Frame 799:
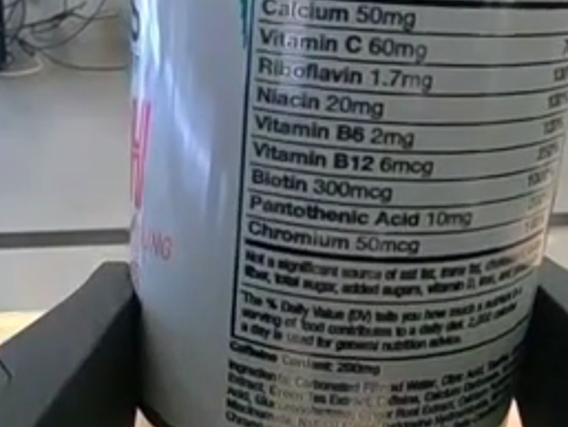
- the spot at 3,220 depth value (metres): 1.871
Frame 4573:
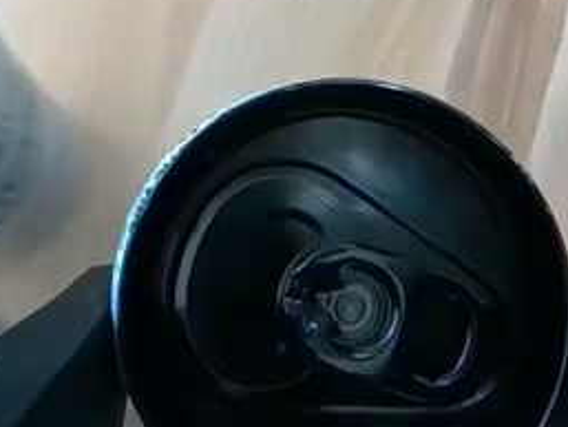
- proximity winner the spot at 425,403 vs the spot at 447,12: spot at 425,403
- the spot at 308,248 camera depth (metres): 0.093
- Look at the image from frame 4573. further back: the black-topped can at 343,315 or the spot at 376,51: spot at 376,51
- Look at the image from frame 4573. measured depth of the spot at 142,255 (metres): 0.091
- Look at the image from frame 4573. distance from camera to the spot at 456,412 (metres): 0.092
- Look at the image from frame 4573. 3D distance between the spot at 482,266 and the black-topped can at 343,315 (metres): 0.019
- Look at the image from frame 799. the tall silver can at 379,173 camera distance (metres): 0.072
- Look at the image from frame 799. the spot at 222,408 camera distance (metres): 0.083
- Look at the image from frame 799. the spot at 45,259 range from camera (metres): 1.751
